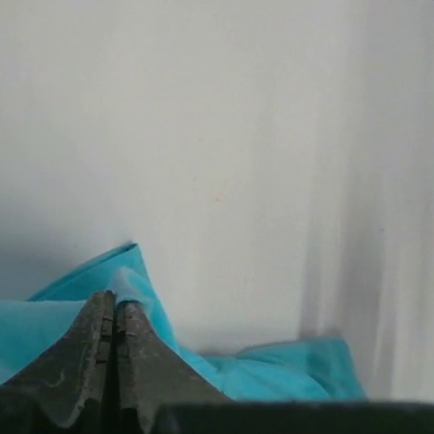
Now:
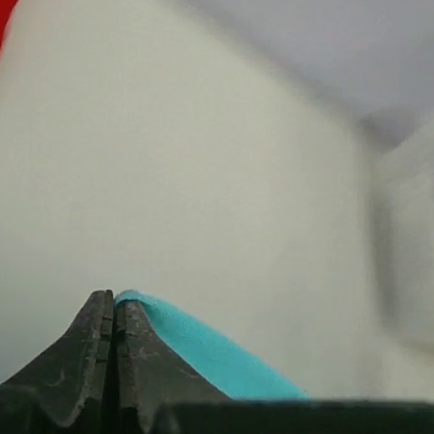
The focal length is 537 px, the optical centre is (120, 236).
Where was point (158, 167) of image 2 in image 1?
[205, 60]
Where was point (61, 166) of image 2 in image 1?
[87, 60]
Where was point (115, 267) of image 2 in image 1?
[150, 186]
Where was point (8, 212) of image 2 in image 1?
[22, 120]
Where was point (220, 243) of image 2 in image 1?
[274, 153]
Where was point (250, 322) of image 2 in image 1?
[303, 245]
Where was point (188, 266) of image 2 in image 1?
[235, 182]
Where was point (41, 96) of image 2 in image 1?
out of view
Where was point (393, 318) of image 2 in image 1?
out of view
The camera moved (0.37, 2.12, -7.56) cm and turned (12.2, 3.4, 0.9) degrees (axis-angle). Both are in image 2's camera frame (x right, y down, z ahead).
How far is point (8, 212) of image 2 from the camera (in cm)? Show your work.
Match in image 1: (22, 120)
Lens distortion: small
Corrected for the turn = (22, 120) rotated by (-12.2, -3.4, -0.9) degrees = (-10, 237)
Disparity in y = 237 - 212 = 25 px
Pixels from centre = 237 - 236 = 1 px
Depth = (focal length × move down - pixels from centre × move ahead) / disparity = (537 × 2.12 - 1 × (-7.56)) / 25 = (1138.44 - (-7.56)) / 25 = 1146 / 25 = 45.8 cm
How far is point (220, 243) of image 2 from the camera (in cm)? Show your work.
Match in image 1: (274, 153)
Lens distortion: small
Corrected for the turn = (274, 153) rotated by (-12.2, -3.4, -0.9) degrees = (238, 266)
Disparity in y = 266 - 243 = 23 px
Pixels from centre = 266 - 236 = 30 px
Depth = (focal length × move down - pixels from centre × move ahead) / disparity = (537 × 2.12 - 30 × (-7.56)) / 23 = (1138.44 - (-226.8)) / 23 = 1365.24 / 23 = 59.4 cm
